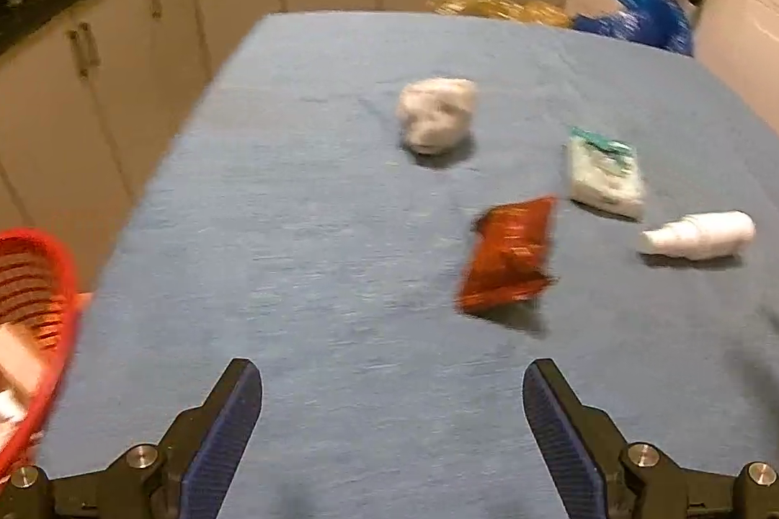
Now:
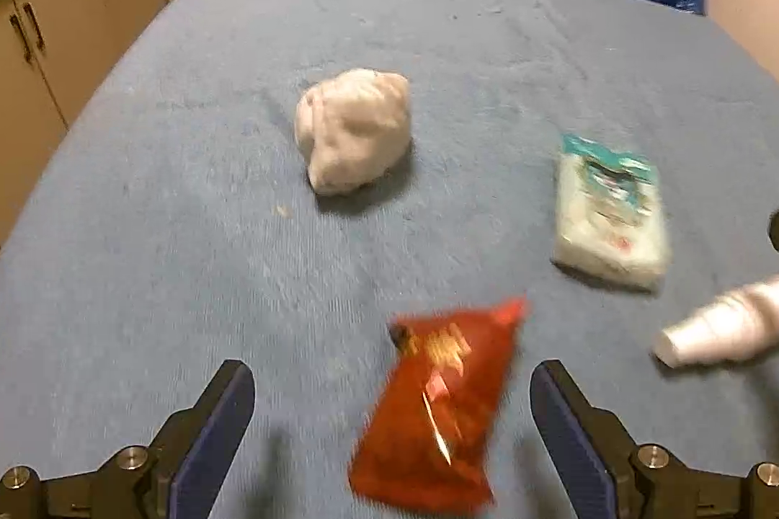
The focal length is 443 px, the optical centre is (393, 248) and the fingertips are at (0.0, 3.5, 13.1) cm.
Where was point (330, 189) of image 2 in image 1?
[425, 149]
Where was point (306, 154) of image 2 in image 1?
[408, 127]
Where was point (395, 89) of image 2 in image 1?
[469, 88]
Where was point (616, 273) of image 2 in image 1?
[611, 204]
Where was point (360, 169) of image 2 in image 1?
[447, 136]
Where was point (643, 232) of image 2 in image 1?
[626, 180]
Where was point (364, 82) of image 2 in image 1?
[447, 83]
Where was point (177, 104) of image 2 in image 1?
[289, 99]
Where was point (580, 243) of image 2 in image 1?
[585, 182]
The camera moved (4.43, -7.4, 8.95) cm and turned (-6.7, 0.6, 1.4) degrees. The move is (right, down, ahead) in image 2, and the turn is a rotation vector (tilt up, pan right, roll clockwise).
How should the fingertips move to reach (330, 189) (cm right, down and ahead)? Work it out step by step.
Same point in image 1: (425, 149)
Lens distortion: small
Without the rotation = (425, 149) rotated by (6.7, -0.6, -1.4) degrees = (418, 92)
Disparity in y = 92 − 189 = -97 px
Pixels from centre = 92 − 248 = -156 px
Depth = (focal length × move down − pixels from centre × move ahead) / disparity = (443 × (-7.4) − (-156) × 8.95) / (-97) = (-3278.2 − (-1396.2)) / (-97) = -1882 / (-97) = 19.4 cm
Right of the camera = (x − centre x) × depth / focal length = (330 − 393) × 19.4 / 443 = -2.8 cm
Down from the camera = (y − centre y) × depth / focal length = (189 − 248) × 19.4 / 443 = -2.6 cm
Offset = (right, down, depth) − fingertips = (-2.8, -2.6, 19.4) − (0.0, 3.5, 13.1) = (-2.8, -6.1, 6.3) cm
Between the fingers? no
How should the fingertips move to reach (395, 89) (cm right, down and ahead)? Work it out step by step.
Same point in image 1: (469, 88)
Lens distortion: too large to triangulate
Depth ≈ 18.0 cm
Right of the camera ≈ 0.1 cm
Down from the camera ≈ -6.8 cm
Offset = (right, down, depth) − fingertips = (0.1, -6.8, 18.0) − (0.0, 3.5, 13.1) = (0.1, -10.3, 4.9) cm
Between the fingers? no
